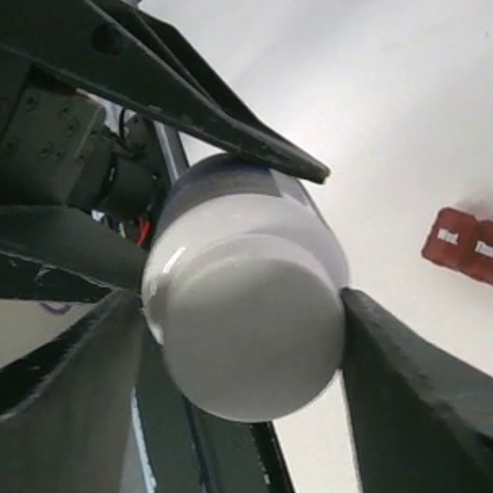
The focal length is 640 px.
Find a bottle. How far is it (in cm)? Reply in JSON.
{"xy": [247, 265], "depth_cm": 12.9}
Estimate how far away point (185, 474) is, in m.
0.547
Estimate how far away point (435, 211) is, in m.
0.469
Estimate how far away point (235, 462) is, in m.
0.520
